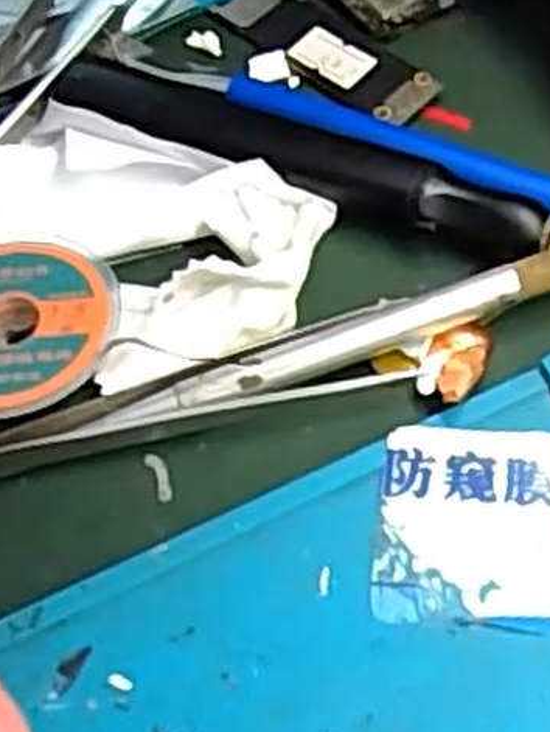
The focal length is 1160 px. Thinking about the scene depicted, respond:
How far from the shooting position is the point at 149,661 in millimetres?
223

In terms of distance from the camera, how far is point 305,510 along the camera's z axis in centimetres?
23.4

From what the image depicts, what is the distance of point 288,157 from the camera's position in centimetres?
26.6

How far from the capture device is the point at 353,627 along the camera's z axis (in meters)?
0.222

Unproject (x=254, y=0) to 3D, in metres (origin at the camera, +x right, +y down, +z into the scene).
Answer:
(-0.006, -0.099, 0.311)

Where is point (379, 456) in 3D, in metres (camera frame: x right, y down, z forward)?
(0.021, 0.018, 0.237)

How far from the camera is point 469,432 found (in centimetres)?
23.6

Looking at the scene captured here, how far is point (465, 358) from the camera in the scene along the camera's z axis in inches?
9.72

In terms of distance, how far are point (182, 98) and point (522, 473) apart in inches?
4.93

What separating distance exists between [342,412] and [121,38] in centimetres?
12.1

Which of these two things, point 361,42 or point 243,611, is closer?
point 243,611

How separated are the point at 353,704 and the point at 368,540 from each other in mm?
31

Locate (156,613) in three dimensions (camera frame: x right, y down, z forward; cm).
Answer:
(-2.2, 4.6, 22.7)

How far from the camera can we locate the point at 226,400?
0.244m

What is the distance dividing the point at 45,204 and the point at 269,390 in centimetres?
7.4

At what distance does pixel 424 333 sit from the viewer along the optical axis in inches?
9.73

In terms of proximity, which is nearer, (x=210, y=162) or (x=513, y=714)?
(x=513, y=714)

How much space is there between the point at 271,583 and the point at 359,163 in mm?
96

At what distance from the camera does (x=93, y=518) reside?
242 millimetres

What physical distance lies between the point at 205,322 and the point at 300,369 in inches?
0.94
